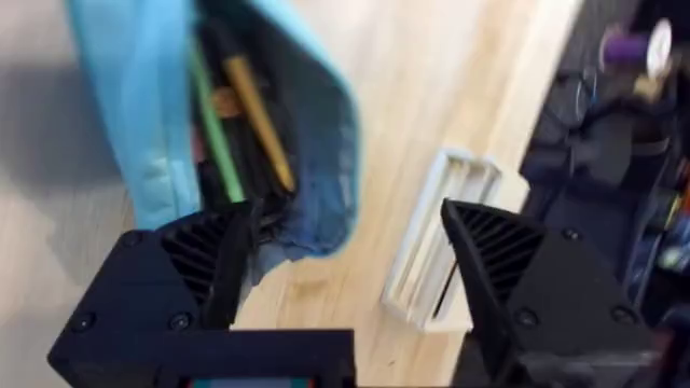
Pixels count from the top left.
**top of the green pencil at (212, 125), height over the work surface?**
3.8 centimetres.

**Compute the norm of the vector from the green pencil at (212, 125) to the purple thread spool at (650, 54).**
266.7 centimetres.

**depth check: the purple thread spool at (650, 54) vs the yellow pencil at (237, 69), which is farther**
The purple thread spool.

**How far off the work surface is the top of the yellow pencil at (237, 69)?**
4.7 centimetres.

